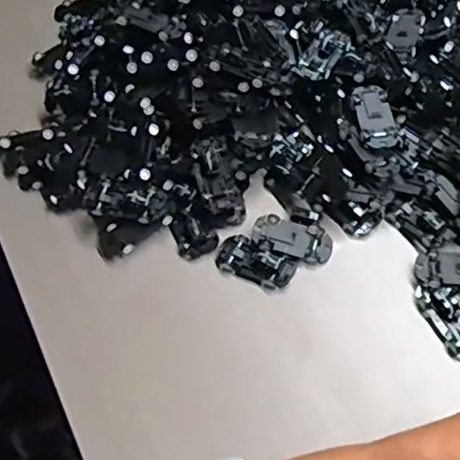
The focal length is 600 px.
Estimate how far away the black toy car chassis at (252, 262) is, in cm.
48.0
